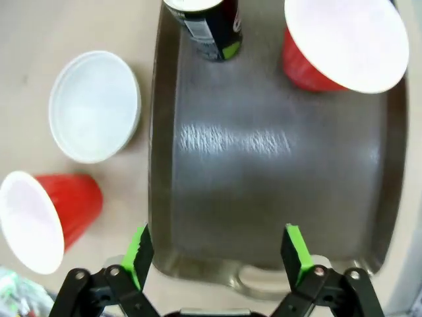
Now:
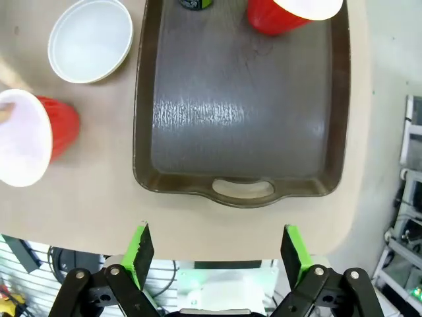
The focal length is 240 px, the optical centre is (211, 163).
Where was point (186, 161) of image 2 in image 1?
[211, 244]
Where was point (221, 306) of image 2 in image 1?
out of view
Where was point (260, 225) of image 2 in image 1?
hidden
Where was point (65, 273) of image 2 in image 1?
hidden
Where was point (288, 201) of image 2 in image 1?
hidden
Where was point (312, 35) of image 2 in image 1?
hidden
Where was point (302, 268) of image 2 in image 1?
on the gripper
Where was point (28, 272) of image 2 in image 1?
hidden
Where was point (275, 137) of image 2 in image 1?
[314, 219]
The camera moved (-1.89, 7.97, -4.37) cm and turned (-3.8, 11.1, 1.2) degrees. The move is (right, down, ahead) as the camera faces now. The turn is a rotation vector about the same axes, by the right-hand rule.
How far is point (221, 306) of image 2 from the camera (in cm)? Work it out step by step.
Match in image 1: out of view, so can't triangulate
Estimated depth ≈ 44.0 cm
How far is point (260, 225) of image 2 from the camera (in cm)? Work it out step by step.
Match in image 1: hidden, so can't triangulate
Estimated depth ≈ 34.6 cm
